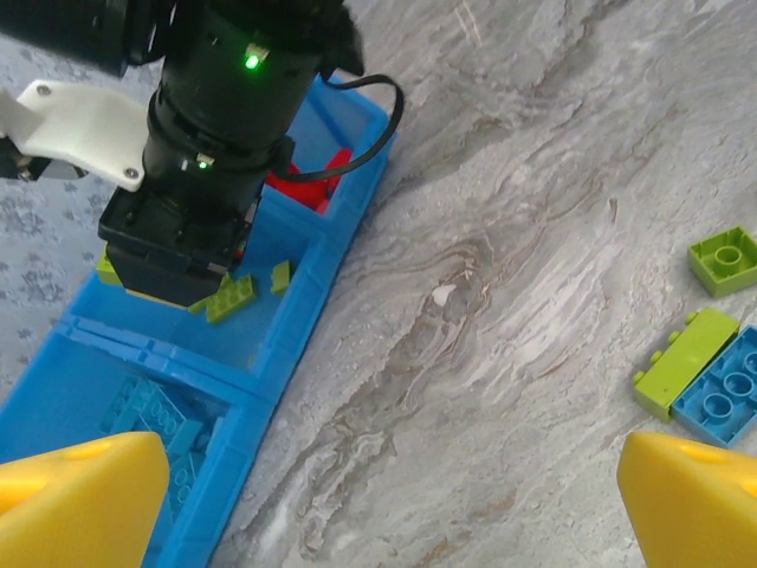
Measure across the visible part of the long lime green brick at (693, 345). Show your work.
Real size ≈ 6.7 cm
Edge pixels: (646, 406), (720, 312)
Apparent size = √((720 - 646)² + (406 - 312)²) = 120 px
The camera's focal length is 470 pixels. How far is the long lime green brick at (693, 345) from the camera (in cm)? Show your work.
Depth = focal length · real size / apparent size = 470 · 6.7 / 120 = 26.2 cm
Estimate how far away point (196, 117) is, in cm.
18.7
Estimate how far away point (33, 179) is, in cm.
22.7
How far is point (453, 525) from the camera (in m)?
0.298
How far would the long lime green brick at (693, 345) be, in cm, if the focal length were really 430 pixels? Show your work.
Depth = focal length · real size / apparent size = 430 · 6.7 / 120 = 24.0 cm
